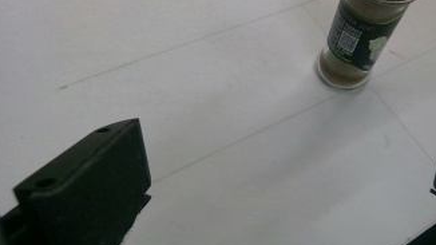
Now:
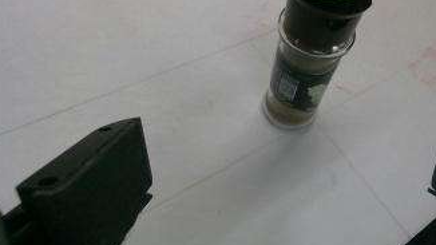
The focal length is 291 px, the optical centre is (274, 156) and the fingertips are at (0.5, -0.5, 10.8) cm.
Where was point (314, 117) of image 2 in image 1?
[368, 78]
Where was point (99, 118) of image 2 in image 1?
[160, 73]
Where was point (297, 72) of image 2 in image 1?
[361, 22]
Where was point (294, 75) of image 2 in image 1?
[357, 25]
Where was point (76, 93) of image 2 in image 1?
[140, 48]
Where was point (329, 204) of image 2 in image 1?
[381, 162]
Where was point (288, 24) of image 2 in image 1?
out of view
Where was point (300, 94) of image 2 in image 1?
[360, 47]
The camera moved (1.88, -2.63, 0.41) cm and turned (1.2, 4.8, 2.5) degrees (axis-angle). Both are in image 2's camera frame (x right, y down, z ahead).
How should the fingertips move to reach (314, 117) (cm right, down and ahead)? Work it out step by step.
Same point in image 1: (368, 78)
Lens distortion: small
Corrected for the turn = (368, 78) rotated by (-1.2, -4.8, -2.5) degrees = (338, 83)
Shift in y = 83 - 117 = -34 px
Pixels from centre = 83 - 156 = -73 px
Depth = (focal length × move down - pixels from centre × move ahead) / shift = (291 × (-2.63) - (-73) × 0.41) / (-34) = (-765.33 - (-29.93)) / (-34) = -735.4 / (-34) = 21.6 cm
Right of the camera = (x - centre x) × depth / focal length = (314 - 274) × 21.6 / 291 = 3.0 cm
Down from the camera = (y - centre y) × depth / focal length = (117 - 156) × 21.6 / 291 = -2.9 cm
Offset = (right, down, depth) - fingertips = (3.0, -2.9, 21.6) - (0.5, -0.5, 10.8) = (2.5, -2.4, 10.8) cm
Is that point where the fingertips would close? no
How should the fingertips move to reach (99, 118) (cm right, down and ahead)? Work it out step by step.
Same point in image 1: (160, 73)
Lens distortion: small
Corrected for the turn = (160, 73) rotated by (-1.2, -4.8, -2.5) degrees = (128, 82)
Shift in y = 82 - 118 = -36 px
Pixels from centre = 82 - 156 = -74 px
Depth = (focal length × move down - pixels from centre × move ahead) / shift = (291 × (-2.63) - (-74) × 0.41) / (-36) = (-765.33 - (-30.34)) / (-36) = -734.99 / (-36) = 20.4 cm
Right of the camera = (x - centre x) × depth / focal length = (99 - 274) × 20.4 / 291 = -12.3 cm
Down from the camera = (y - centre y) × depth / focal length = (118 - 156) × 20.4 / 291 = -2.7 cm
Offset = (right, down, depth) - fingertips = (-12.3, -2.7, 20.4) - (0.5, -0.5, 10.8) = (-12.8, -2.2, 9.6) cm
Is that point where the fingertips would close? no
